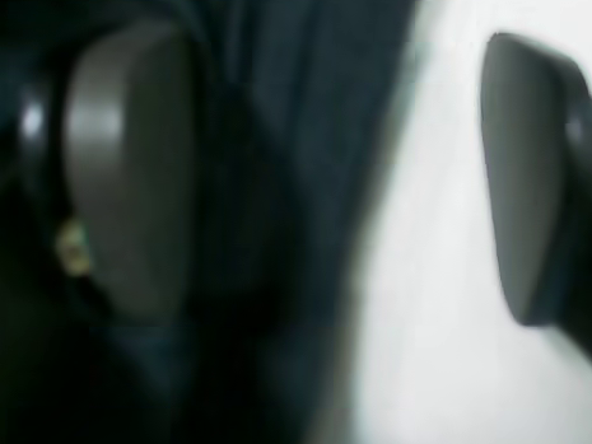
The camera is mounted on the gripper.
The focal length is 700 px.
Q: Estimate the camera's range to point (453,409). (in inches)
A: I'd estimate 5.6 in.
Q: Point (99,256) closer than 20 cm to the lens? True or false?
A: true
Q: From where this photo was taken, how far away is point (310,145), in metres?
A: Maybe 0.114 m.
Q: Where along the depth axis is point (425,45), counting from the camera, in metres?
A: Roughly 0.115 m.
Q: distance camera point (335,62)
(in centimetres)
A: Close to 11.1 cm.
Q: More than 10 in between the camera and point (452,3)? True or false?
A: false
